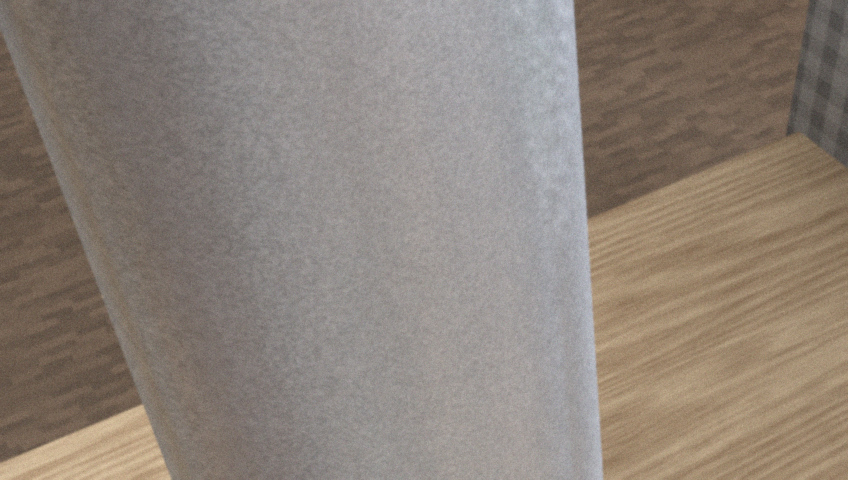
Can you estimate how far the surface at x=592, y=114 is from the surface at x=303, y=352? -> 232.3 centimetres
Can you estimate how far the surface at x=41, y=16 is from the surface at x=382, y=219? -> 5.1 centimetres
Can you estimate how far the surface at x=29, y=114 is from the surface at x=92, y=83? -> 243.1 centimetres
Depth reading at the surface at x=592, y=114? -> 251.4 centimetres
